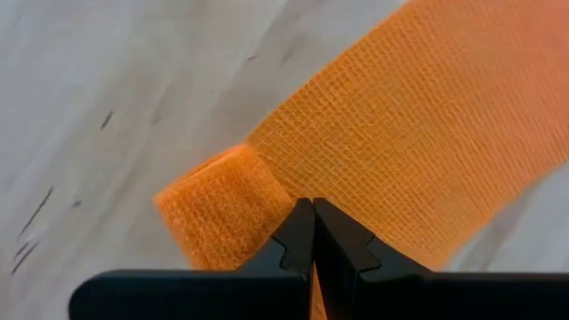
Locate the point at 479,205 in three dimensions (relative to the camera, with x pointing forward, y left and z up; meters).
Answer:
(0.128, -0.084, -0.020)

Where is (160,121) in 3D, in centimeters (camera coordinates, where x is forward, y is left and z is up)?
(11.3, 4.6, 1.4)

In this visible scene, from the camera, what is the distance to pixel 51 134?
110 millimetres

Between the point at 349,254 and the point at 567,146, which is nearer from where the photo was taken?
the point at 349,254

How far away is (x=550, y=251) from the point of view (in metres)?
0.137

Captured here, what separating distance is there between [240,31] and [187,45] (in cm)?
2.0

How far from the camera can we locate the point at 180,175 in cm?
11.6

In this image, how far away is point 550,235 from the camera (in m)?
0.136

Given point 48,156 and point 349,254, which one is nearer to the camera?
point 349,254

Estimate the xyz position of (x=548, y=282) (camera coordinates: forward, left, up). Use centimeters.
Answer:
(3.4, -3.1, -1.4)

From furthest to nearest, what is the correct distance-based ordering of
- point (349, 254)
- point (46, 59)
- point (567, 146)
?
point (567, 146), point (46, 59), point (349, 254)

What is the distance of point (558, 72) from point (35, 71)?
20.5cm

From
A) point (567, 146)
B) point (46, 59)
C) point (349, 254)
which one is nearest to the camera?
point (349, 254)

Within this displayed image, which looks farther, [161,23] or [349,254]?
[161,23]

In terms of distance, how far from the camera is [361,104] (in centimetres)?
11.5

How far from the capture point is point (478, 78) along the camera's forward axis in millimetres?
121

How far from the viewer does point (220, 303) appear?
35 mm

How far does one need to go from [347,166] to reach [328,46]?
0.047 metres

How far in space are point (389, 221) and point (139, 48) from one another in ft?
0.381

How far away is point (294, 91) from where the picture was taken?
0.382 feet

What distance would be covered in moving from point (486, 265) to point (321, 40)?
123 mm

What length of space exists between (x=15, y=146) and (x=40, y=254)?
0.041 m

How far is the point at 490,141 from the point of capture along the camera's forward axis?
0.125m
